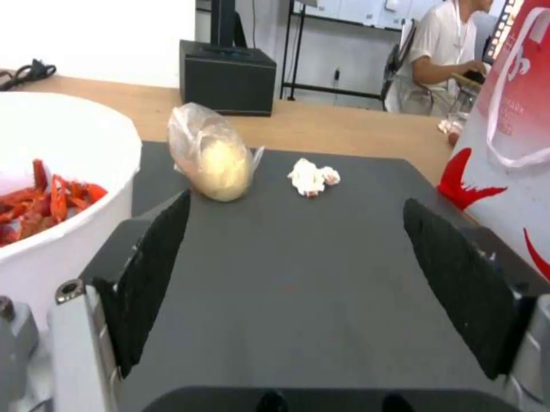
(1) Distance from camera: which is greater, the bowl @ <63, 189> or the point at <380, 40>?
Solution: the point at <380, 40>
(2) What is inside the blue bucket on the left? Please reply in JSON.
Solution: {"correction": "The container on the left is white, not blue", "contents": "reddish-orange pieces"}
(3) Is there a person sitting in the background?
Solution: Yes, there is.
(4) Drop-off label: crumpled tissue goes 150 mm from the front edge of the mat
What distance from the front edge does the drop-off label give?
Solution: 150 mm
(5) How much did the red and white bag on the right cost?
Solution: The photo doesn't show what the bag cost, so I can't tell.
